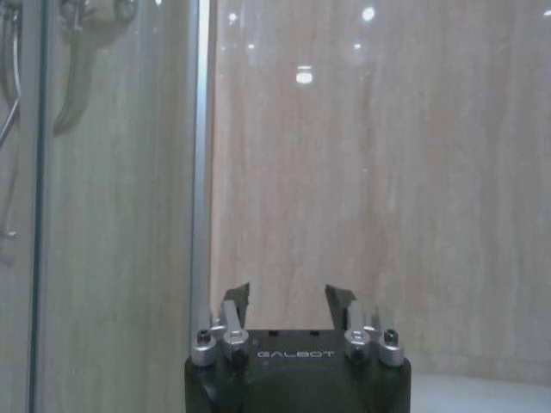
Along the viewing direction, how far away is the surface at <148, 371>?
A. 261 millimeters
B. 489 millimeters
B. 489 millimeters
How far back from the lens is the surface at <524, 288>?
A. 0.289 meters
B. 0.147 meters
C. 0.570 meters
C. 0.570 meters
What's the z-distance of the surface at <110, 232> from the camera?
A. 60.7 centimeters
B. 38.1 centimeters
A. 60.7 centimeters
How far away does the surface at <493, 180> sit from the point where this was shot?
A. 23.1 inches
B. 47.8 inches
A. 23.1 inches
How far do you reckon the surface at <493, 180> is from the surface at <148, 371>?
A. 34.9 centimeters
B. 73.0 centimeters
B. 73.0 centimeters
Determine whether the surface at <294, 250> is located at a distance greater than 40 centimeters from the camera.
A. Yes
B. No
A. Yes
